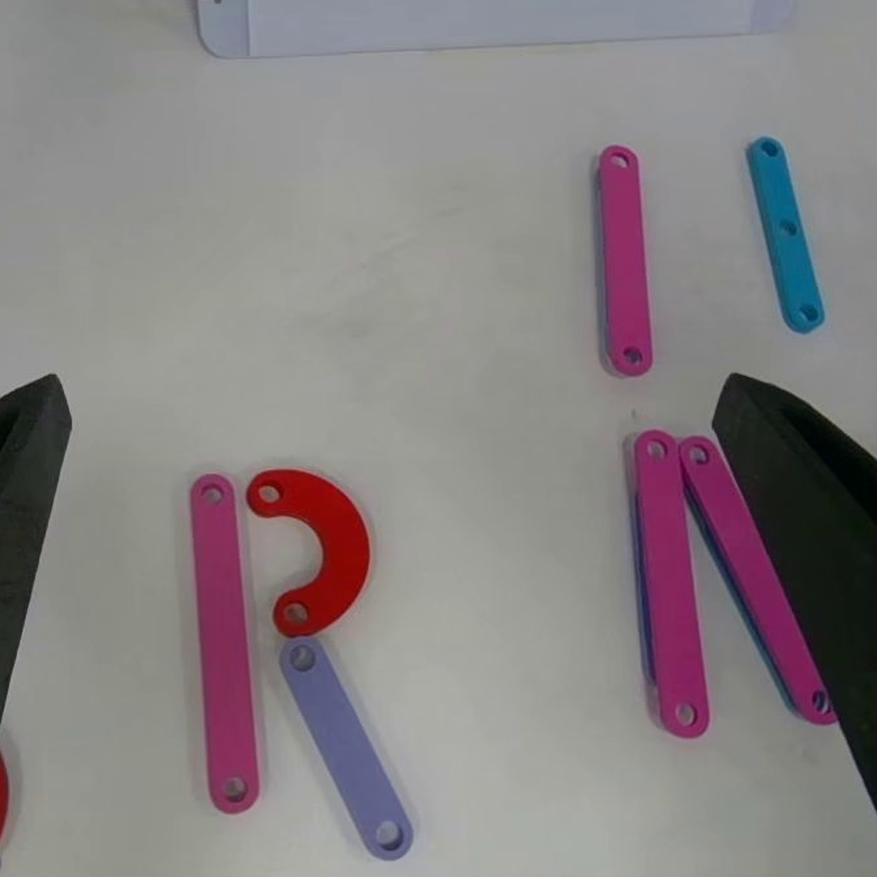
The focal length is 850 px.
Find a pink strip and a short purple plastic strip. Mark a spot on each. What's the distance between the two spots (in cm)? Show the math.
Pink strip: at (221, 622), depth ≈ 32.7 cm
Short purple plastic strip: at (740, 563), depth ≈ 36.3 cm
Offset in the image plane ≈ 22.0 cm
Depth offset = 36.3 − 32.7 = 3.6 cm
Distance = √(offset in the image plane² + depth offset²) = √(22.0² + 3.6²) = 22.3 cm
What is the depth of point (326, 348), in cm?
38.7
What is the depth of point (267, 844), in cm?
30.6
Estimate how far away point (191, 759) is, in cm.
31.3
